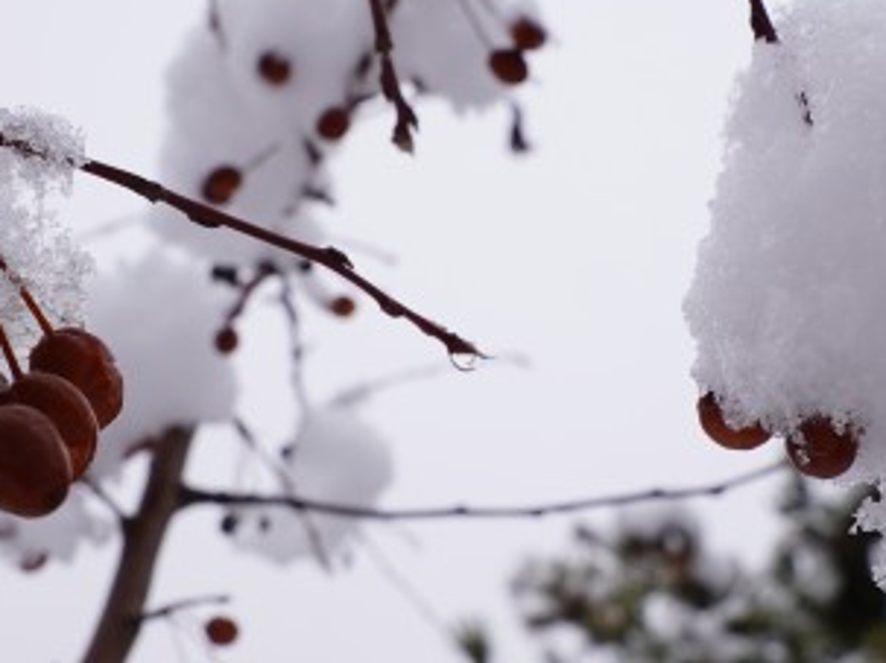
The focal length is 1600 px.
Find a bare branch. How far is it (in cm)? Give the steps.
Location: (489, 515)
Endpoints: (185, 497), (782, 468)
Span in pixels = sqrt((782 - 185)^2 + (497 - 468)^2) = 598 px
Actual span ≈ 10.0 cm
Distance from the camera = focal length * actual span / span in pixels = 1600 * 10.0 / 598 = 26.8 cm
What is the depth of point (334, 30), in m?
0.386
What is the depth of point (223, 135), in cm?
38.0
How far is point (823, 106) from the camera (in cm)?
15.5
